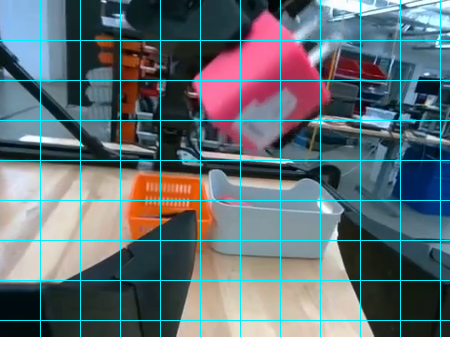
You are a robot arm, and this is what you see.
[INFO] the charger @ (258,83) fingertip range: 2 inches
